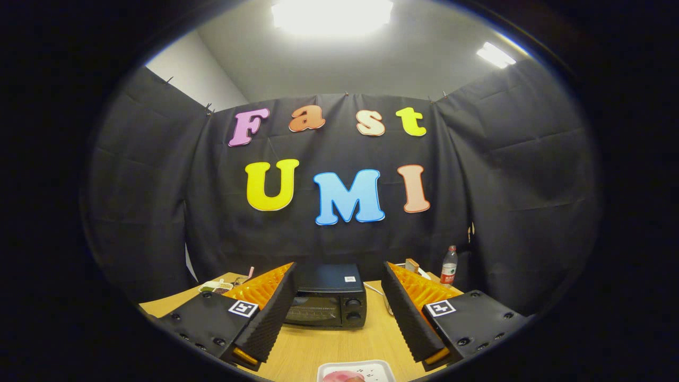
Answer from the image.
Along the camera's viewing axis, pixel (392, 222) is 0.844 meters out.
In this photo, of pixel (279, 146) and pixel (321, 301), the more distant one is pixel (279, 146).
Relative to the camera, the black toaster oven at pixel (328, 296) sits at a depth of 0.339 meters.
